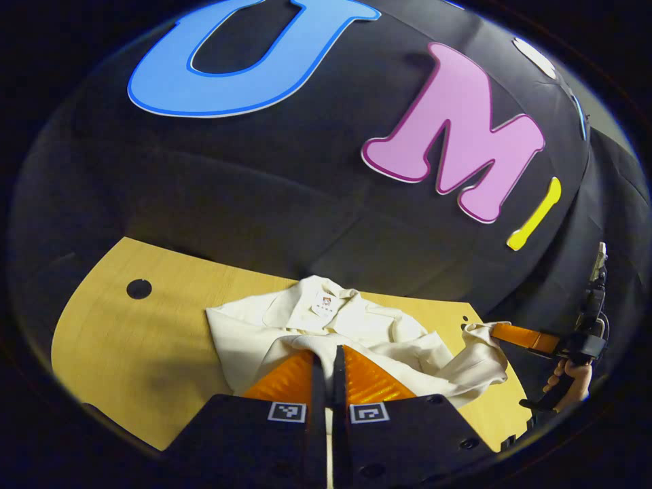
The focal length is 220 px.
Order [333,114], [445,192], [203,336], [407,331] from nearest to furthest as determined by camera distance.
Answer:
[333,114] → [203,336] → [445,192] → [407,331]

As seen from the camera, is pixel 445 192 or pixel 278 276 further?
pixel 278 276

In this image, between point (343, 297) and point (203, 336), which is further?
point (343, 297)

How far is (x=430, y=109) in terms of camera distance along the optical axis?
0.725 feet

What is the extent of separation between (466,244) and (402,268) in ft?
0.55

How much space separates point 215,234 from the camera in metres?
0.36

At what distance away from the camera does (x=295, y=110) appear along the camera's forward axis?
224 mm

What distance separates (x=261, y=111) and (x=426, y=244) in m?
0.40

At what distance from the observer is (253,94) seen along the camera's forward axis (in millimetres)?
194

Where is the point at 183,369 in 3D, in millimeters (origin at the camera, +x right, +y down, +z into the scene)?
(-211, 204, 215)

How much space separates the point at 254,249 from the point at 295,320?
16.8 cm

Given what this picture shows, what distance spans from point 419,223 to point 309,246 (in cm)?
21.1

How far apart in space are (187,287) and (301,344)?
0.35 m

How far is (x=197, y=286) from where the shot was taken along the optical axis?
366 mm

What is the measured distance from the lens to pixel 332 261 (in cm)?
42.9

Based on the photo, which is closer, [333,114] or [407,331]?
[333,114]

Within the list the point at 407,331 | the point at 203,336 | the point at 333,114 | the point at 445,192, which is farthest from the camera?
the point at 407,331

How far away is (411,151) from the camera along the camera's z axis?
0.27 metres

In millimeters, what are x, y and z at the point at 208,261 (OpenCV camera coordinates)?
(-258, 42, 428)

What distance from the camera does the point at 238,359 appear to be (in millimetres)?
256

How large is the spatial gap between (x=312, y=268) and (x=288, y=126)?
0.31m

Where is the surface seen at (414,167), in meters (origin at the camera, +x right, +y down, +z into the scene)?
(0.133, -0.133, 0.290)

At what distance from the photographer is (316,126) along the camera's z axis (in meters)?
0.24
